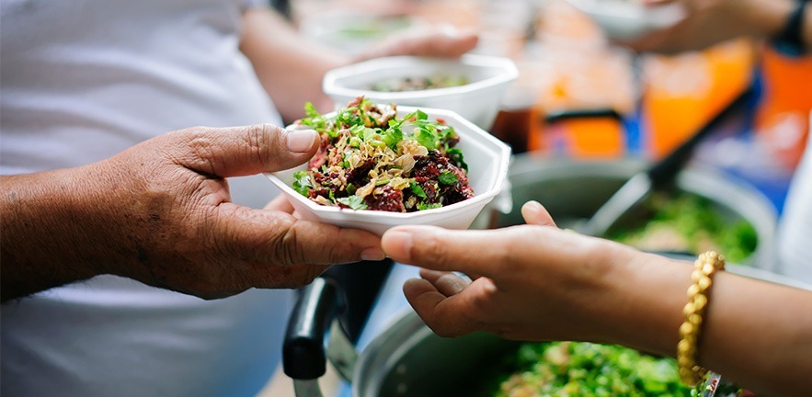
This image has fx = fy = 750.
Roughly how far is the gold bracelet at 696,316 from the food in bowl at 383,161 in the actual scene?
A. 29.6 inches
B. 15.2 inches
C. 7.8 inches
C.
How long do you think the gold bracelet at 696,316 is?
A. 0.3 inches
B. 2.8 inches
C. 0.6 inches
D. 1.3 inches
B.
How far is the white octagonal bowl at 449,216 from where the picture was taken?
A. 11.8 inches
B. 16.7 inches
B.
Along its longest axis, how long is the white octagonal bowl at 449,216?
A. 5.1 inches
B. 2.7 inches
A.
